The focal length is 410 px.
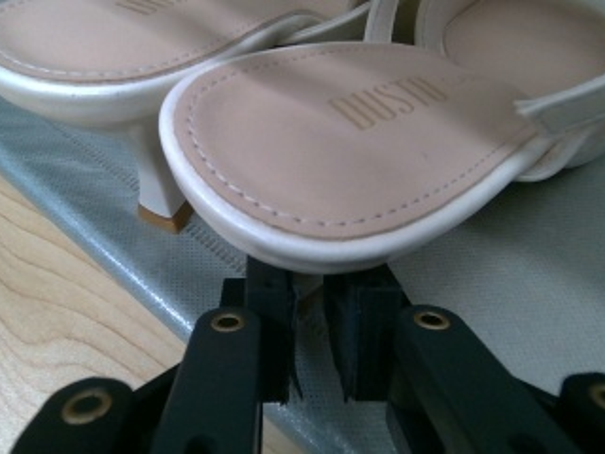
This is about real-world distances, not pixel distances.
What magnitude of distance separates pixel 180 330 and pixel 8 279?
62 millimetres

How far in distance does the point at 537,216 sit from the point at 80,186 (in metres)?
0.157

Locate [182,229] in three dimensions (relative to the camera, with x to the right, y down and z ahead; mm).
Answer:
(-40, 1, 134)

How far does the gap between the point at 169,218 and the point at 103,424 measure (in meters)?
0.087

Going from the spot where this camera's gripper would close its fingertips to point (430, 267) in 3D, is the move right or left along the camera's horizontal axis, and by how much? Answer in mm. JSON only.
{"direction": "right", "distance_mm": 39}

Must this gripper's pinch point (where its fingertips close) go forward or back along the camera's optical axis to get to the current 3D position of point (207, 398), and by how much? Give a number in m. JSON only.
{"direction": "back", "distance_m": 0.060}

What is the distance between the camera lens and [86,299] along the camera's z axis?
123 mm

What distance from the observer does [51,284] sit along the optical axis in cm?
12.5

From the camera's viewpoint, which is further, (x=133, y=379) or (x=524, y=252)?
(x=524, y=252)

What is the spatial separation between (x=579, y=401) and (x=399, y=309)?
2.7 cm

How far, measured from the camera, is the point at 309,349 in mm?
95

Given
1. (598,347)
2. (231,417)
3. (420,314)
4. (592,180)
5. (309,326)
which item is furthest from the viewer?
(592,180)

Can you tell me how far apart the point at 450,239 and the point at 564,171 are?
51 millimetres

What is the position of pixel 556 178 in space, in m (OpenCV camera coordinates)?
(0.087, -0.017, 0.148)

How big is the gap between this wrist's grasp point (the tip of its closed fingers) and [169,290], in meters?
0.043

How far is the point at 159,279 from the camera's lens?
0.404ft

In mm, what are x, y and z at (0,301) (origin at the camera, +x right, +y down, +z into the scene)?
(-95, 24, 122)

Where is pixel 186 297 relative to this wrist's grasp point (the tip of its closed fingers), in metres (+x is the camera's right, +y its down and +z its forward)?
(-0.035, 0.015, 0.008)

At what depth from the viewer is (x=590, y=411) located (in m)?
0.054

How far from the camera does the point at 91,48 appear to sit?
79 millimetres

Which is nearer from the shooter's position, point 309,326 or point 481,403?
point 481,403

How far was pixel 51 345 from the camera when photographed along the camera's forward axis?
11.6 centimetres

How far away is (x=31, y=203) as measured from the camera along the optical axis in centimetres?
14.1

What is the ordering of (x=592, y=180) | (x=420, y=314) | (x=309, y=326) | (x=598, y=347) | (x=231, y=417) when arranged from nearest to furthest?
(x=231, y=417)
(x=420, y=314)
(x=309, y=326)
(x=598, y=347)
(x=592, y=180)

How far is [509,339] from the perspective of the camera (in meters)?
0.119

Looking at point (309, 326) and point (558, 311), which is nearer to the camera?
point (309, 326)

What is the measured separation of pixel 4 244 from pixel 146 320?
6.0 cm
